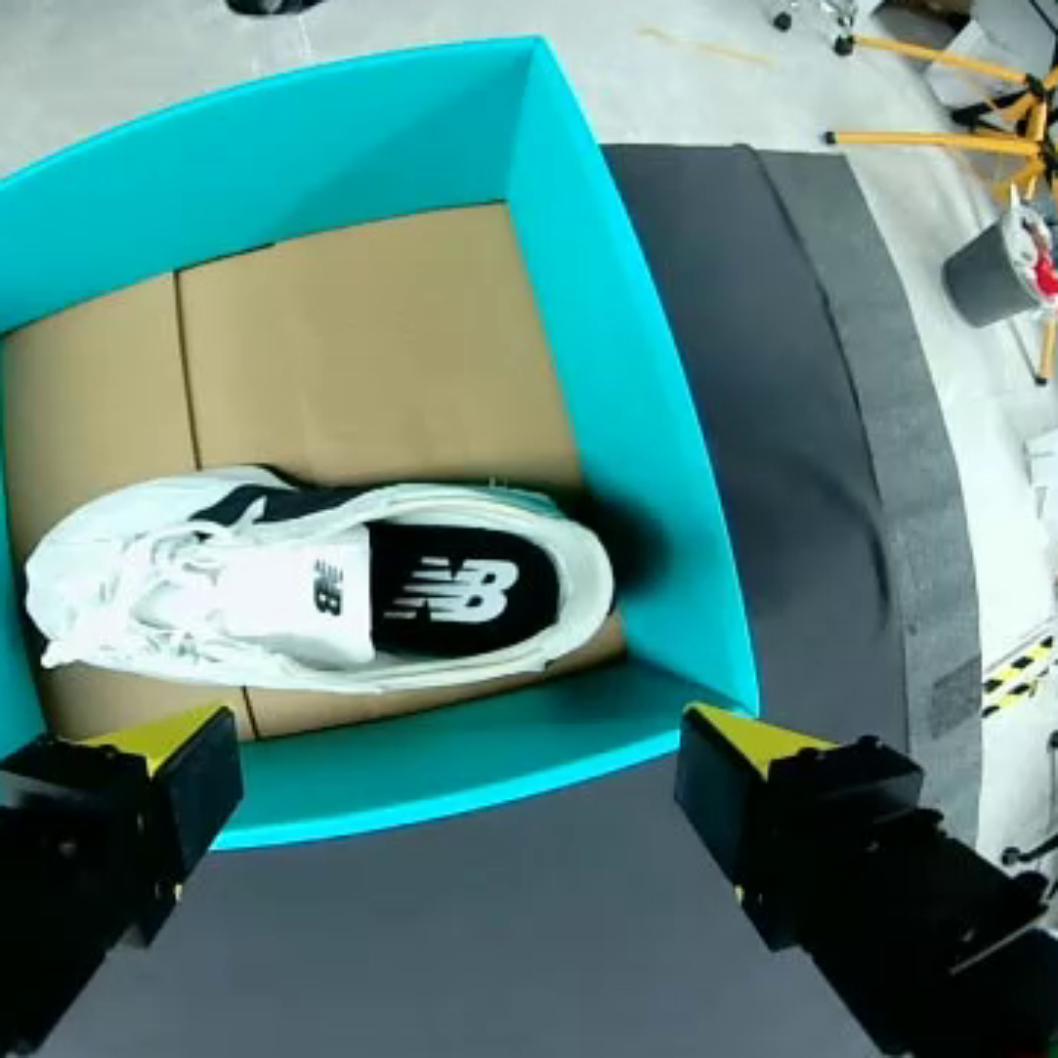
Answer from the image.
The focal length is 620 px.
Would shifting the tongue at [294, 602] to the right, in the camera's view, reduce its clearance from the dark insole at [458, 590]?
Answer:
yes
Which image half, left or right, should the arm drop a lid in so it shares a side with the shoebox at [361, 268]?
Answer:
left
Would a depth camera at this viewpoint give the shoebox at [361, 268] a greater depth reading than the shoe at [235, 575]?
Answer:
yes
